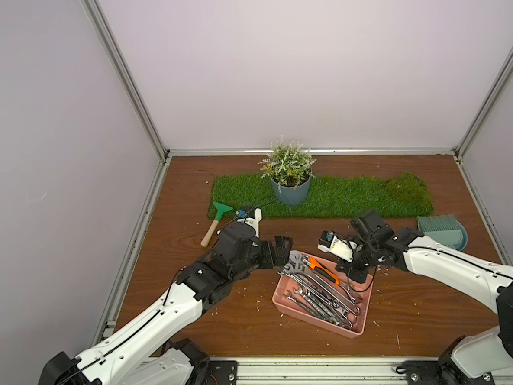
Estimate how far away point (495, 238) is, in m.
1.042
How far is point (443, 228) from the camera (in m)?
0.999
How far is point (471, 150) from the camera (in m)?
1.217
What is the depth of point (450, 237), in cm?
97.7
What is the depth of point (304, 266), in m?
0.848
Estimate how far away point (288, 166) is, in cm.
95.2
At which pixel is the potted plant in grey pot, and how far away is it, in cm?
(288, 164), 94.7 cm
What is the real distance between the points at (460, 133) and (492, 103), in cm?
16.3
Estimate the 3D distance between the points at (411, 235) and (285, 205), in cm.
50.3
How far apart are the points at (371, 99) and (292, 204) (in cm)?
45.0
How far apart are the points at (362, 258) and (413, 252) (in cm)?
16.6
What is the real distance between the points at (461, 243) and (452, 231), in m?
0.043
